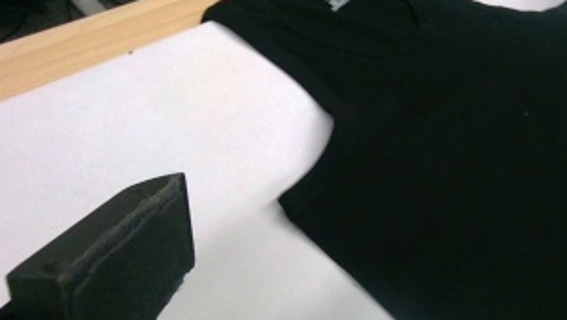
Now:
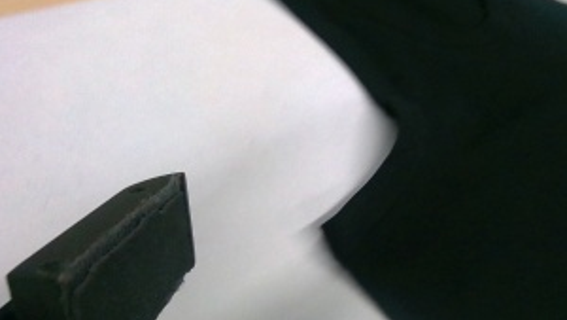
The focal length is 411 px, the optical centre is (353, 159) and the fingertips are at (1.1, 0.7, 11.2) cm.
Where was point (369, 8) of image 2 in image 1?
[317, 36]
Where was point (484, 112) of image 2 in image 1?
[409, 104]
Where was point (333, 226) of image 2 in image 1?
[287, 198]
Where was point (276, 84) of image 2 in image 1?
[244, 104]
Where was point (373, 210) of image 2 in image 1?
[317, 184]
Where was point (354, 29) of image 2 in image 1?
[305, 54]
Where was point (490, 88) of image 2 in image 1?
[416, 85]
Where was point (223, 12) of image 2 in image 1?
[203, 56]
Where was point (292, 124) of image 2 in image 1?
[257, 131]
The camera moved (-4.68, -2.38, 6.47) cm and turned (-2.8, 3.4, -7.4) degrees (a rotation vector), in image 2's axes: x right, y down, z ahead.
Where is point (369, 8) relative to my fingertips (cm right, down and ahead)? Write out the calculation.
In image 1: (317, 36)
Lens distortion: small
With the camera's turn undone = (317, 36) rotated by (2.8, -3.4, 7.4) degrees = (309, 8)
Disparity in x = 309 - 369 = -60 px
Pixels from centre = 309 - 353 = -44 px
Depth = (focal length * move right - pixels from centre * move ahead) / disparity = (411 * (-4.68) - (-44) * 6.47) / (-60) = (-1923.48 - (-284.68)) / (-60) = -1638.8 / (-60) = 27.3 cm
Right of the camera = (x - centre x) * depth / focal length = (369 - 353) * 27.3 / 411 = 1.1 cm
Down from the camera = (y - centre y) * depth / focal length = (8 - 159) * 27.3 / 411 = -10.0 cm
Offset = (right, down, depth) - fingertips = (1.1, -10.0, 27.3) - (1.1, 0.7, 11.2) = (0.0, -10.7, 16.1) cm
Between the fingers? no
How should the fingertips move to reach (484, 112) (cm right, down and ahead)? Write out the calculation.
In image 1: (409, 104)
Lens distortion: small
With the camera's turn undone = (409, 104) rotated by (2.8, -3.4, 7.4) degrees = (393, 90)
Disparity in x = 393 - 484 = -91 px
Pixels from centre = 393 - 353 = 40 px
Depth = (focal length * move right - pixels from centre * move ahead) / disparity = (411 * (-4.68) - 40 * 6.47) / (-91) = (-1923.48 - 258.8) / (-91) = -2182.28 / (-91) = 24.0 cm
Right of the camera = (x - centre x) * depth / focal length = (484 - 353) * 24.0 / 411 = 7.6 cm
Down from the camera = (y - centre y) * depth / focal length = (112 - 159) * 24.0 / 411 = -2.7 cm
Offset = (right, down, depth) - fingertips = (7.6, -2.7, 24.0) - (1.1, 0.7, 11.2) = (6.5, -3.4, 12.8) cm
Between the fingers? no
